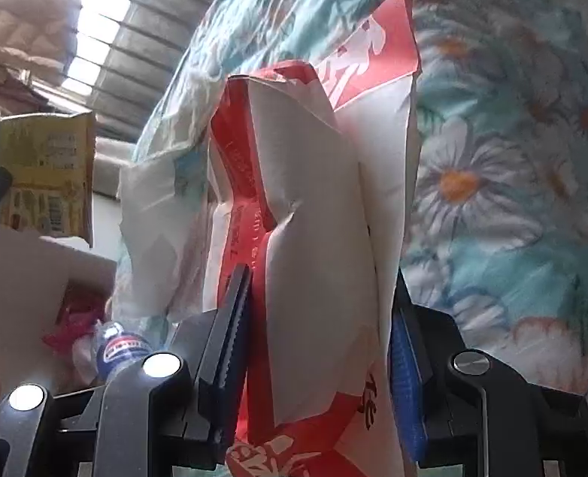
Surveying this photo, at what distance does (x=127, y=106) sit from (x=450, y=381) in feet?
9.090

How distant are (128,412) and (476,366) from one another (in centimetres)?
5.8

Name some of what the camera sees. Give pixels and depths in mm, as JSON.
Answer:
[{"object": "bed", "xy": [504, 152], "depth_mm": 151}]

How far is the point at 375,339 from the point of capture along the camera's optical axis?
105 millimetres

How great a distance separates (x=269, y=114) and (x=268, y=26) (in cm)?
26.4

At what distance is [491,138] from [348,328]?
0.097m

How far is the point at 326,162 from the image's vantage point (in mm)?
105

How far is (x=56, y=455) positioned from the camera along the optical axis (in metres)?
0.064

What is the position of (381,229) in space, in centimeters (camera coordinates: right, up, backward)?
(2.0, 0.2, -10.4)

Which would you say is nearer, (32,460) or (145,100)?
(32,460)

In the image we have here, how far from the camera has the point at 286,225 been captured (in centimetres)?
10.0

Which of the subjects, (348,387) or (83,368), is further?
(83,368)

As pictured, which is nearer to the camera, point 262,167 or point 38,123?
point 262,167

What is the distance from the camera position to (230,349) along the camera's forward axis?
8.9 centimetres

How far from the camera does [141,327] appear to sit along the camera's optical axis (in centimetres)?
42.9

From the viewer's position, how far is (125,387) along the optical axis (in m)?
0.073

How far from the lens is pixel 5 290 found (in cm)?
135.2

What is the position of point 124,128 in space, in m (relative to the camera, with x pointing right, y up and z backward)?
(-1.042, 0.639, -2.637)
